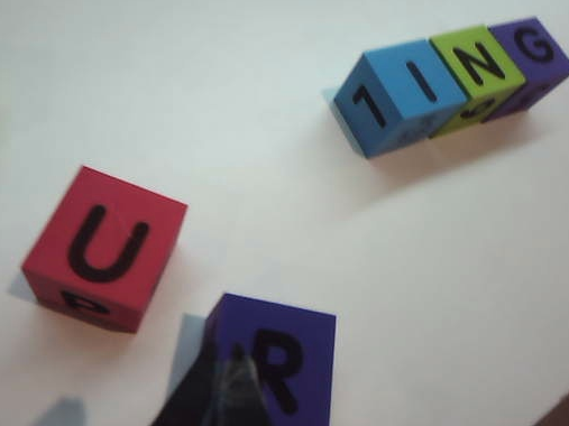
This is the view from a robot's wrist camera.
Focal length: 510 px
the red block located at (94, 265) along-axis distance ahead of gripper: 95 millimeters
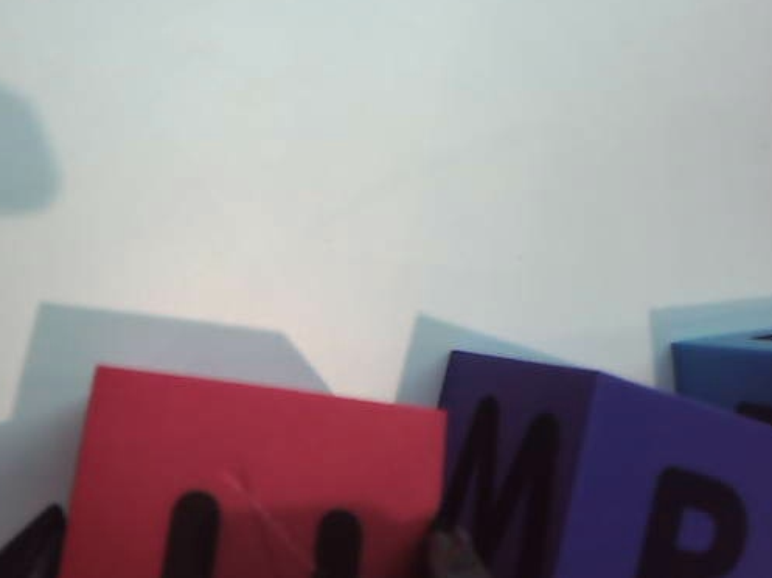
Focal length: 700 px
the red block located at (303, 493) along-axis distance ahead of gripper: 8 millimeters
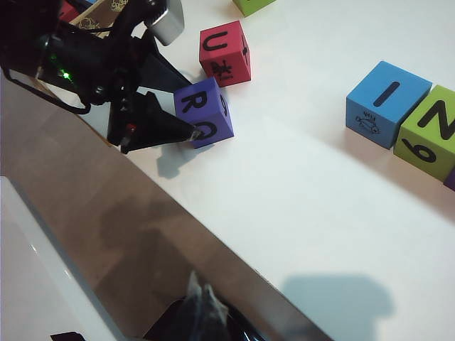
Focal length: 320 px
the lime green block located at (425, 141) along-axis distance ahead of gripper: 177 millimeters
